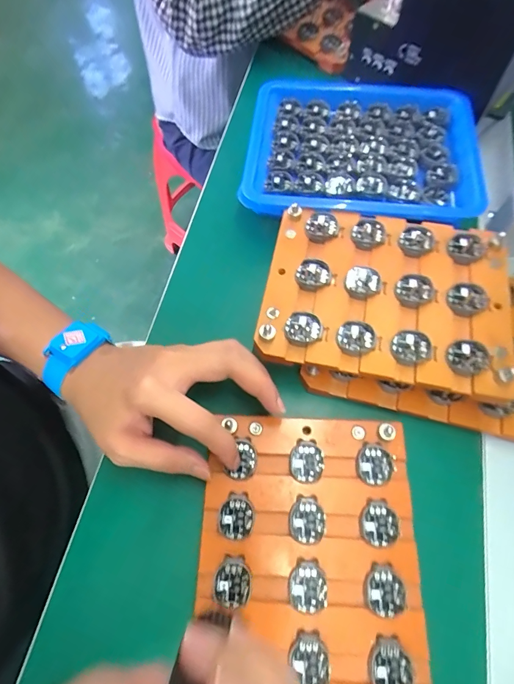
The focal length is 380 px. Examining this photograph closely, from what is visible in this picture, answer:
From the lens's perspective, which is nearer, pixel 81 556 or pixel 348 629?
pixel 348 629

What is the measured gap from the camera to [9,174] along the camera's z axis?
1.897 meters

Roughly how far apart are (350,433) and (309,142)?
293mm

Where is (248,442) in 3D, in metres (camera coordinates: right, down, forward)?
(-0.007, 0.077, 0.287)

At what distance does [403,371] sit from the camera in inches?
10.75

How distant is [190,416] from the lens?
0.250 meters

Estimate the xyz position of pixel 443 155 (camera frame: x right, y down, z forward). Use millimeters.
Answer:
(185, -185, 373)

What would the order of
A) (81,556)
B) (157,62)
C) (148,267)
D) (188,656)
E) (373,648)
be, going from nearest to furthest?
(188,656)
(373,648)
(81,556)
(157,62)
(148,267)

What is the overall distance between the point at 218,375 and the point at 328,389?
99 mm

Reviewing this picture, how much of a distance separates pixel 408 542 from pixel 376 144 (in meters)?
0.362

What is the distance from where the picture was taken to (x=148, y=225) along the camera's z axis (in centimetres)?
144.8

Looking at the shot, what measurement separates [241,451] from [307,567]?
88 mm

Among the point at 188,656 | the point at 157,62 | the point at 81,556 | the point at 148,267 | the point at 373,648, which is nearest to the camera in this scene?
the point at 188,656

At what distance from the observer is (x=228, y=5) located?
467 millimetres

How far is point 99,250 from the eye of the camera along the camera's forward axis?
149.5 cm

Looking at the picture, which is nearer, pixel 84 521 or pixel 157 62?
pixel 84 521

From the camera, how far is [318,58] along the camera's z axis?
515 millimetres

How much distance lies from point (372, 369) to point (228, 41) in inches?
19.47

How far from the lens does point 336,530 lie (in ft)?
0.863

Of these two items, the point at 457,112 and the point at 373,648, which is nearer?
the point at 373,648

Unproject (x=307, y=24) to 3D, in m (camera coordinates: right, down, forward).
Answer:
(0.074, -0.467, 0.553)

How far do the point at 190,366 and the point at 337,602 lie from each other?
0.599 ft

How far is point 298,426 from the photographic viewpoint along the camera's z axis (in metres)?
0.294
